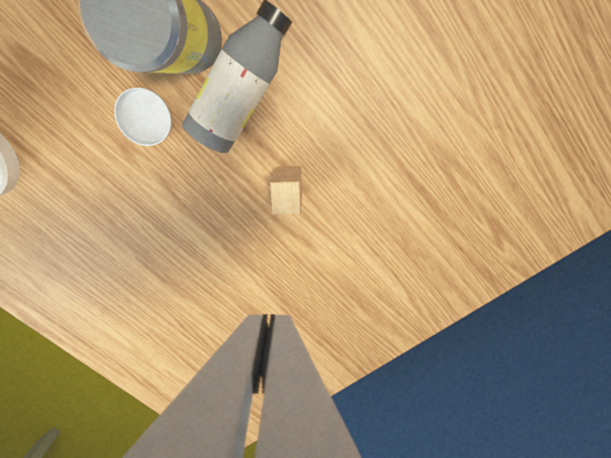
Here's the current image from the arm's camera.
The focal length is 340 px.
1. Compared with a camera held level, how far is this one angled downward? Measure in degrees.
66°
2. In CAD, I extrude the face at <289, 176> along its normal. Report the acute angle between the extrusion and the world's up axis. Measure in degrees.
90°
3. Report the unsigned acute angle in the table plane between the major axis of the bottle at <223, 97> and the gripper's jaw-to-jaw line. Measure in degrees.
55°
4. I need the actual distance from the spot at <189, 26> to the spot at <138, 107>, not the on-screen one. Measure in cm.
15 centimetres
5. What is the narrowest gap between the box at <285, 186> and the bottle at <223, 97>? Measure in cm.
5 centimetres
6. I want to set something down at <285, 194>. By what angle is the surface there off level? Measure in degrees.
0°
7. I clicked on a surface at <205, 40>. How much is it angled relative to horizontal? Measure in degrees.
90°
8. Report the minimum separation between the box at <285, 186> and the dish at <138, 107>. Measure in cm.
12 centimetres
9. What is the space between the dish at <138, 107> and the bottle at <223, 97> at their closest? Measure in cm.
2 centimetres
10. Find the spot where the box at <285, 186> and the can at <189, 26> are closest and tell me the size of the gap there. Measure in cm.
12 centimetres
